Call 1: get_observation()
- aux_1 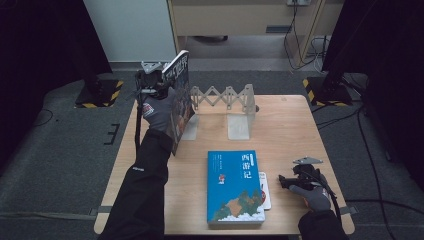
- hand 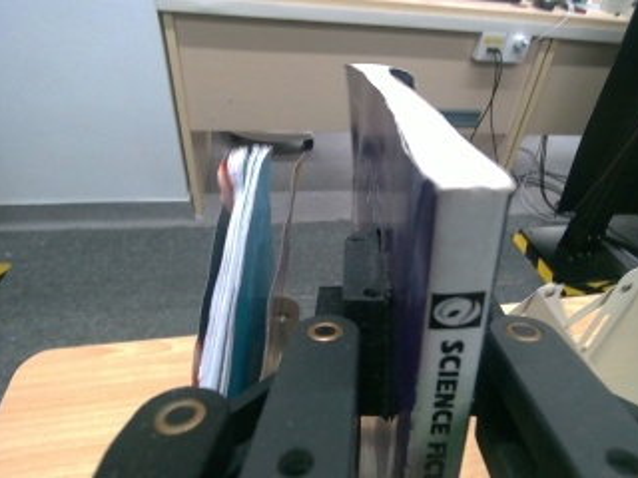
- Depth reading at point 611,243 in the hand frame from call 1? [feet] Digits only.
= 5.0
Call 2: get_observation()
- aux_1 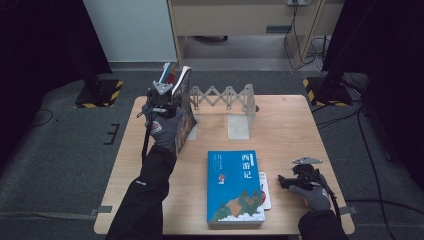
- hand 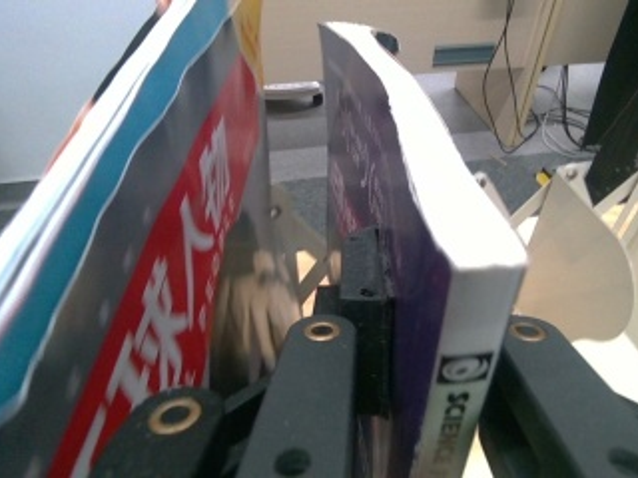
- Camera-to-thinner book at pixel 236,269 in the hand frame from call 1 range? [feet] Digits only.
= 0.4
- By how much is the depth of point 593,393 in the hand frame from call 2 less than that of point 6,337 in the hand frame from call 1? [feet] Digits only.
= 3.8
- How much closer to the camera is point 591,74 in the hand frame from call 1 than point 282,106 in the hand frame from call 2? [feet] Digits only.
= 1.8
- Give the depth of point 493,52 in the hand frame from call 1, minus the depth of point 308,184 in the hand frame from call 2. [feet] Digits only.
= -0.7
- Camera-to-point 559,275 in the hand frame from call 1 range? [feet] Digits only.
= 4.6
